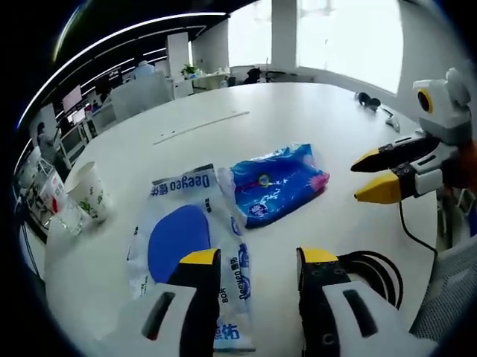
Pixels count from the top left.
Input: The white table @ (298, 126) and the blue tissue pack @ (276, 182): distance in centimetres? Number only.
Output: 23.5
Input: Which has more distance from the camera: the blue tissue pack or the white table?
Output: white table
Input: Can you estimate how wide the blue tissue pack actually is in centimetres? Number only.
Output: 7.8
